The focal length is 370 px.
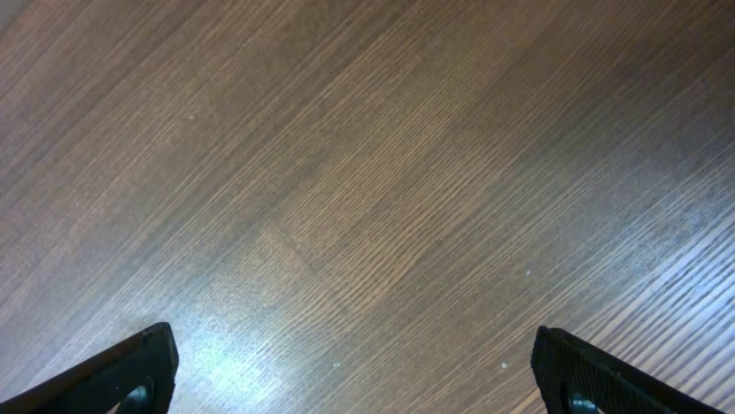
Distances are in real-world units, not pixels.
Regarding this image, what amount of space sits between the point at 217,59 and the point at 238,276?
0.572 feet

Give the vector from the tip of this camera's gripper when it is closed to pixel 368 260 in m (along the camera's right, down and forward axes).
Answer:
(0.003, 0.006, 0.182)

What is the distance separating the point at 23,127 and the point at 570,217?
449mm

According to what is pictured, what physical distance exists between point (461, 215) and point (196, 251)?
0.206m

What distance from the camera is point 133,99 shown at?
0.307m

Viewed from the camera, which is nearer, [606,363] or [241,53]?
[606,363]

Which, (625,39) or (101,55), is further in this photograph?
(101,55)

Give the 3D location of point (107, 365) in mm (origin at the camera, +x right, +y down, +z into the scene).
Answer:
(-48, 30, 69)

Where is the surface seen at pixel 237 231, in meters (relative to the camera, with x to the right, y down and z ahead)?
(-0.099, 0.020, 0.290)

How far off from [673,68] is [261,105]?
299 mm

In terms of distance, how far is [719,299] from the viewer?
24.6cm

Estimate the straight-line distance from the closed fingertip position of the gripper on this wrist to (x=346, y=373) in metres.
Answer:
0.201

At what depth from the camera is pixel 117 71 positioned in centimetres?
31.0

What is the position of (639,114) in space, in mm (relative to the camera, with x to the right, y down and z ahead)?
(192, -64, 258)

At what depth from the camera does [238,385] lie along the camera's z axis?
28.4 cm

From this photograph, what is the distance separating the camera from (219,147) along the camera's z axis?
0.295 m

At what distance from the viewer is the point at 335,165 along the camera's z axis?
0.928 feet

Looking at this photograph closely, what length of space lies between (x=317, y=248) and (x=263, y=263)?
0.044m

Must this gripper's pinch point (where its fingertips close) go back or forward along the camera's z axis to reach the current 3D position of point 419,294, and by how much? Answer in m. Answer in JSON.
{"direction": "forward", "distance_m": 0.176}

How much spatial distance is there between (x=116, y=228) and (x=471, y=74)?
1.005ft

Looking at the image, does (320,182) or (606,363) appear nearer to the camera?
(606,363)

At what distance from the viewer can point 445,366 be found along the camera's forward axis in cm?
26.6

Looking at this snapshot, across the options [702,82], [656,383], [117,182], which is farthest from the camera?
[117,182]

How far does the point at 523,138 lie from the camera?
267 millimetres

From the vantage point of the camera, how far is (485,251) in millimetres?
266

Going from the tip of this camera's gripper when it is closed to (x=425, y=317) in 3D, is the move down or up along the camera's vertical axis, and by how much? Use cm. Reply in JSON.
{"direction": "down", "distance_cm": 4.6}

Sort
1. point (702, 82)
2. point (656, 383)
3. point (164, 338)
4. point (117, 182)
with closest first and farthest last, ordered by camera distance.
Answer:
point (656, 383) → point (164, 338) → point (702, 82) → point (117, 182)
